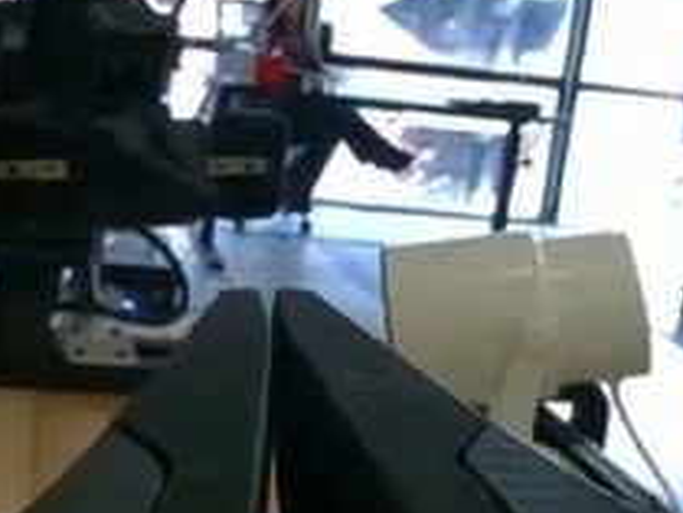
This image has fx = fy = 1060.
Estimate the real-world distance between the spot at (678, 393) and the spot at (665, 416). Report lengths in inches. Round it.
about 10 in
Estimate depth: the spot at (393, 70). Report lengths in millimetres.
about 4585 mm
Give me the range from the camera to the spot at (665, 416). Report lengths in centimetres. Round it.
about 346 cm
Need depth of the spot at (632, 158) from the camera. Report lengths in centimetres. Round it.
about 484 cm
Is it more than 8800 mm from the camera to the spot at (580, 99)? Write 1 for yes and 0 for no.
0
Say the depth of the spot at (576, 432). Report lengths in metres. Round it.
about 0.78 m
